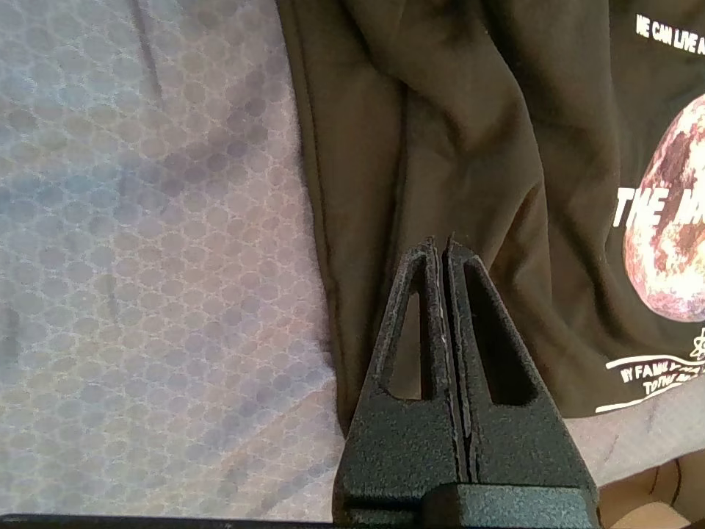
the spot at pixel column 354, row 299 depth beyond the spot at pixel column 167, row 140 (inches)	1.4
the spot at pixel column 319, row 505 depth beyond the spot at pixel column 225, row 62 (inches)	2.7
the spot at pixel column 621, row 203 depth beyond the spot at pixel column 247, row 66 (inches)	2.5
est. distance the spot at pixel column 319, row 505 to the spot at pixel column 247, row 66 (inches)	7.8
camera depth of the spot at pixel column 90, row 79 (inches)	6.0
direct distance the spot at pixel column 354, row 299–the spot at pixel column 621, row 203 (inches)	5.8
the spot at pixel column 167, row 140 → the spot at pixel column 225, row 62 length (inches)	1.3
